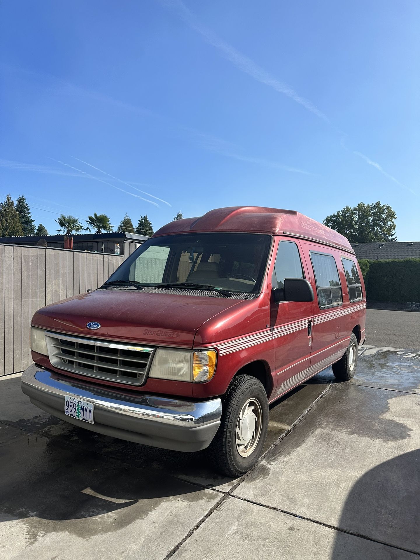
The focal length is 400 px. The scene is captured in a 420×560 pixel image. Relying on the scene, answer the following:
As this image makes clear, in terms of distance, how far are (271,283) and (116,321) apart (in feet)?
4.85

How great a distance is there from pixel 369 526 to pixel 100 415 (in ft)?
6.53

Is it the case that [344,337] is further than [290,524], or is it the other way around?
[344,337]

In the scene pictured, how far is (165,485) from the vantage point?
10.4 ft

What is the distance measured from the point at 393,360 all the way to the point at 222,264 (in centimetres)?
622

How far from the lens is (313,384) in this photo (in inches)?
252

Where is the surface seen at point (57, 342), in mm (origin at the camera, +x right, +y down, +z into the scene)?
(-1306, 536, 3445)

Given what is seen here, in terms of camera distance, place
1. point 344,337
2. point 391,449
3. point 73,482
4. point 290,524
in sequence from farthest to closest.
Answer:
1. point 344,337
2. point 391,449
3. point 73,482
4. point 290,524

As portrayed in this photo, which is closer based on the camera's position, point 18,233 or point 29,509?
point 29,509

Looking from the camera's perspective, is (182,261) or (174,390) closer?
(174,390)

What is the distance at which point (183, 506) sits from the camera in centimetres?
289

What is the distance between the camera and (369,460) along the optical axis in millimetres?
3689

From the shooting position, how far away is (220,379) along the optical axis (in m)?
2.88

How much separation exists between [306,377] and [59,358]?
2.82 meters

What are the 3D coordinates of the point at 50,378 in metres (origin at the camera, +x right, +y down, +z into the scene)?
(-1.33, 0.82, 3.35)

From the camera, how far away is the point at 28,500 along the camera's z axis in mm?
2953

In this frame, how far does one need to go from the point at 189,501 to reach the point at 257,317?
1488 mm

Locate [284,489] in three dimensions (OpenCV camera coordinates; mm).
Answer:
(582, 1643, 3152)

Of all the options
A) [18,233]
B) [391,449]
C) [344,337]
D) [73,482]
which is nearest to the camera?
[73,482]

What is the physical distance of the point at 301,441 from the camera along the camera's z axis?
4086 mm

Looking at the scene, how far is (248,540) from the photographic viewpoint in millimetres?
2535

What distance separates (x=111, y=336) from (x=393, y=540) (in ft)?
7.62

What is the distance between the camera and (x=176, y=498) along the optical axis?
2992 millimetres
